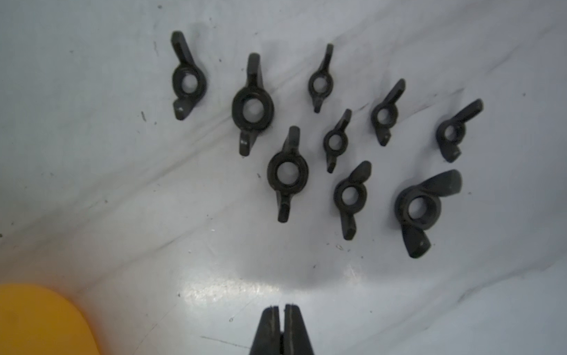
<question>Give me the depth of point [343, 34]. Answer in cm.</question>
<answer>~11 cm</answer>
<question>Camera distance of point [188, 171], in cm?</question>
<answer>~12 cm</answer>
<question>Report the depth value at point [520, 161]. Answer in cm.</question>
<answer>~12 cm</answer>
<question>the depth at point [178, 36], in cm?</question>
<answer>~10 cm</answer>
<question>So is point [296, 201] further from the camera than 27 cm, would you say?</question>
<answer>nope</answer>
